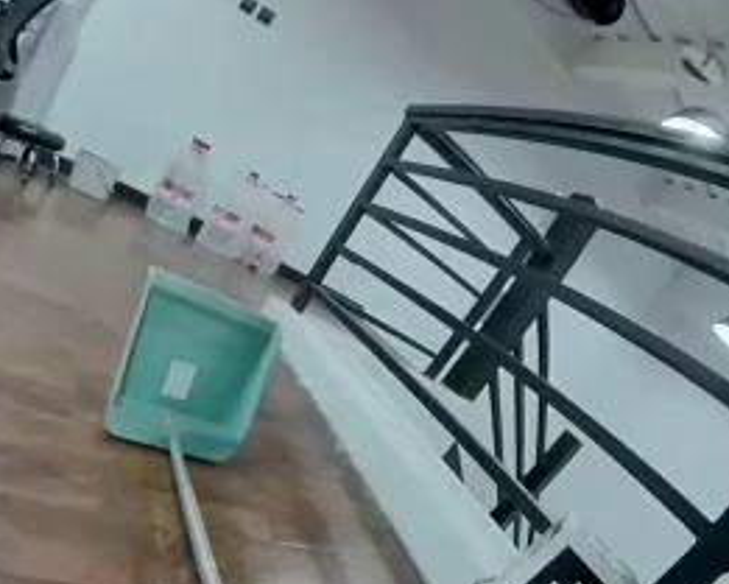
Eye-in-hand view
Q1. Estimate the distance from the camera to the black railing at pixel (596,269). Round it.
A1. 155 inches.

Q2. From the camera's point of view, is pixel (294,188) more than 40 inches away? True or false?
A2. True.

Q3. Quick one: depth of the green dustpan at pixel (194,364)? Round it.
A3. 25 inches.

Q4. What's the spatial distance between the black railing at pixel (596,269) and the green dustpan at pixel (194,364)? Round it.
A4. 163 inches.

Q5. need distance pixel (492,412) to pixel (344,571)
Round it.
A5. 79 inches.

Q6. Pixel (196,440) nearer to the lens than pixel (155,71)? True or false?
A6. True.

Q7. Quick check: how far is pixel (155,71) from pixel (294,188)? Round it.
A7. 41 inches.

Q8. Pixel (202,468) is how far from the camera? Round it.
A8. 22 inches.

